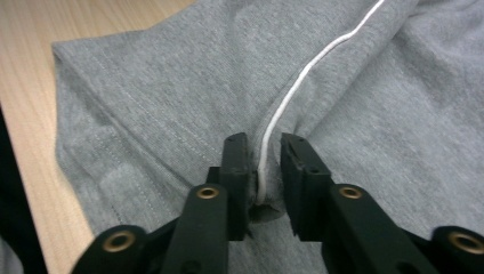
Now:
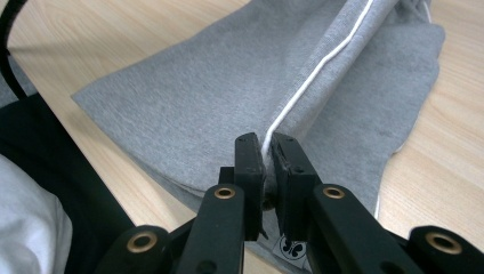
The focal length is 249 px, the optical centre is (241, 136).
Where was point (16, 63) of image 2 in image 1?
out of view
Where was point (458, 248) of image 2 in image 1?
on the gripper
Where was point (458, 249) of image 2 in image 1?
on the gripper
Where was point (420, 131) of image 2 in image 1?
out of view
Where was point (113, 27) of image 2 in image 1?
out of view
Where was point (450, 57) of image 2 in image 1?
out of view
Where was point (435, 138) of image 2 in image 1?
out of view
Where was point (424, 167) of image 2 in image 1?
out of view
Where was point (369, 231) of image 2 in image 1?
on the gripper
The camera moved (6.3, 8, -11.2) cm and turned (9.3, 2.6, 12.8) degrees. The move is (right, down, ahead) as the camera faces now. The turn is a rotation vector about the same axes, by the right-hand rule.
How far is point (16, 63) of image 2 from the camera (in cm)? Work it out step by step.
Match in image 1: out of view, so can't triangulate
Depth ~ 26.6 cm
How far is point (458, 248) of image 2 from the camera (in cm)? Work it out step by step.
Match in image 1: it moves with the camera, so can't triangulate
Depth ~ 5.4 cm
